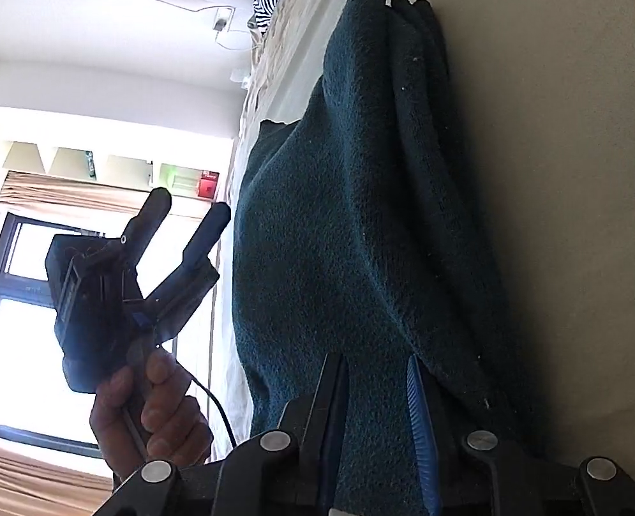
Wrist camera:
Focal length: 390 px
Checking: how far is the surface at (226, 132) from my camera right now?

About 221.3 cm from the camera.

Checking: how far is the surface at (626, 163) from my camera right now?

About 8.1 cm from the camera.

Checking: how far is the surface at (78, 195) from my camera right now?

About 247.8 cm from the camera.

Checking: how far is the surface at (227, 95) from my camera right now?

About 227.2 cm from the camera.

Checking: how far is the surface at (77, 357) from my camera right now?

About 21.0 cm from the camera.

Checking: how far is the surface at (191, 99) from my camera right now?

About 217.8 cm from the camera.

